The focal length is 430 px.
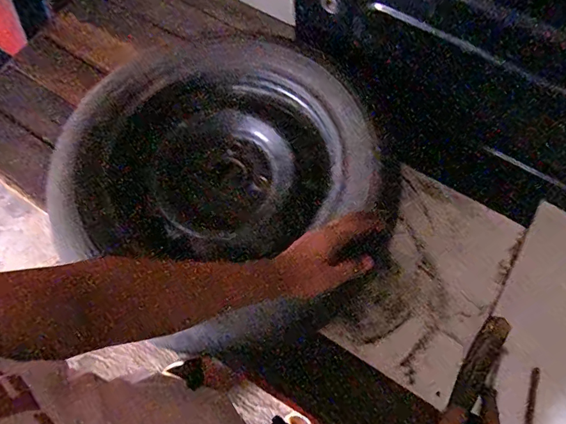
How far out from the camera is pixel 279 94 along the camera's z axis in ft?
2.371

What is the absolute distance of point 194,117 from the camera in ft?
2.379

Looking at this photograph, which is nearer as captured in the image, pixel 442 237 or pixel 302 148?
pixel 302 148

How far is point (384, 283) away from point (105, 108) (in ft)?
1.789

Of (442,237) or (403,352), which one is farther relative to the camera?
(442,237)

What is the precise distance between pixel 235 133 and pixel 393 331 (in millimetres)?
425

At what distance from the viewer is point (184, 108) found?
2.390 ft

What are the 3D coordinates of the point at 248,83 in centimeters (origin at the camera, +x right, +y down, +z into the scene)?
(-5.9, -22.1, 73.1)

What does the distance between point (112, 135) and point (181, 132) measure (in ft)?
0.359

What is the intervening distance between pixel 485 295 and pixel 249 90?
541mm

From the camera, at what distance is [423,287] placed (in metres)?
0.741

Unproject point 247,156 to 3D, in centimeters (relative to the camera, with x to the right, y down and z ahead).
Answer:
(-6.0, -9.3, 71.5)

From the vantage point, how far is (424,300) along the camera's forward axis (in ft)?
2.409

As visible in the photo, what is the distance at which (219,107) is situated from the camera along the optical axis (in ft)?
2.407

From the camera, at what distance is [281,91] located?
720 mm

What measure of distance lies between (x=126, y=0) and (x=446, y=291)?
42.27 inches

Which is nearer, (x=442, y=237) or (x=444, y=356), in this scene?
(x=444, y=356)

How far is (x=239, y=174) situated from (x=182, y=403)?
0.381 m

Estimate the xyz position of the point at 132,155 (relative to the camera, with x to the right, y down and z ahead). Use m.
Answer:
(-0.245, -0.093, 0.701)

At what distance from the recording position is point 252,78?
73.3 centimetres

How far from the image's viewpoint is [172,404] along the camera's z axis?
42.3cm
